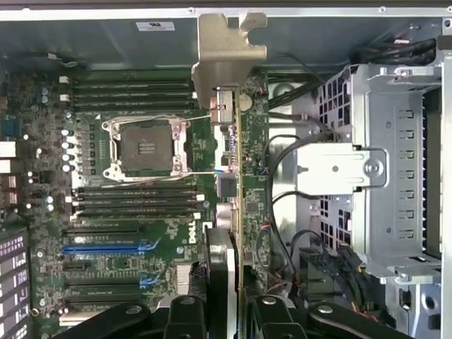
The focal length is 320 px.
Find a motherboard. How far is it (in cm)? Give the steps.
Pixel: (124, 176)
Opposite edges: (11, 208), (264, 194)
Size in the image = √((264 − 11)² + (208 − 194)²) = 253 px
Actual size ≈ 29.5 cm
Depth = focal length × actual size / size in the image = 320 × 29.5 / 253 = 37.3 cm
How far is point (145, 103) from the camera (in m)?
0.37
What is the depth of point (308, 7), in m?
0.23
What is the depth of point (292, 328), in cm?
8.7
